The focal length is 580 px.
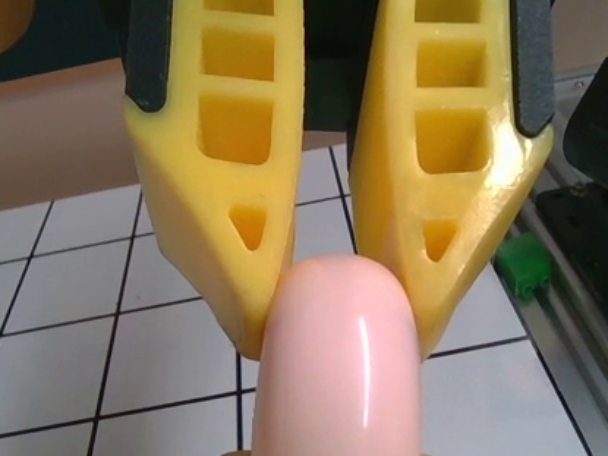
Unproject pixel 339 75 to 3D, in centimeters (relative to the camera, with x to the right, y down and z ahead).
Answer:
(0.9, -3.6, 14.2)

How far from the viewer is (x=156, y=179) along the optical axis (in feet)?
0.279

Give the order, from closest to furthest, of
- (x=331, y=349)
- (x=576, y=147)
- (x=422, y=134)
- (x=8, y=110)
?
(x=331, y=349)
(x=422, y=134)
(x=576, y=147)
(x=8, y=110)

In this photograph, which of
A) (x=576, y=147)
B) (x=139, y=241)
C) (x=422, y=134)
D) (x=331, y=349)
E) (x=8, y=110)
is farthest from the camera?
(x=8, y=110)

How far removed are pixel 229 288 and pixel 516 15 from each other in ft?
0.204

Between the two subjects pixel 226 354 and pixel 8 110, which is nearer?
pixel 226 354

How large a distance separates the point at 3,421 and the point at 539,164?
42.7 cm

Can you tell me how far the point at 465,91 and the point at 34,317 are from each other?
47.6cm

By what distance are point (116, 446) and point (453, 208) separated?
13.84 inches

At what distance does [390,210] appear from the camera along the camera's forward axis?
85 millimetres

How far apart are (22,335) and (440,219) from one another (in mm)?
467

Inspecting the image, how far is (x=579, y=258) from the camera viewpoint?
41.6 centimetres

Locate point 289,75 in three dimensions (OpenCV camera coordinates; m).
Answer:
(-0.002, -0.022, 0.087)

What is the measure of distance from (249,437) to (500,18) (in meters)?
0.320

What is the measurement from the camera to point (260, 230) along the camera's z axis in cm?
8.2

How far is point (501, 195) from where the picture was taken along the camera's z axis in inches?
3.33

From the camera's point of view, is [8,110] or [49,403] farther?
[8,110]

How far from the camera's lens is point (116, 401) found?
0.399 m

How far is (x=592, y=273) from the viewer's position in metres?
0.401

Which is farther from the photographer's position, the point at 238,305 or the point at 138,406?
the point at 138,406

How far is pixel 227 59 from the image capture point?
92 millimetres

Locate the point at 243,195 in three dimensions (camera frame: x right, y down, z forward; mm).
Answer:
(-8, -4, 81)

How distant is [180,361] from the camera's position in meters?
0.418
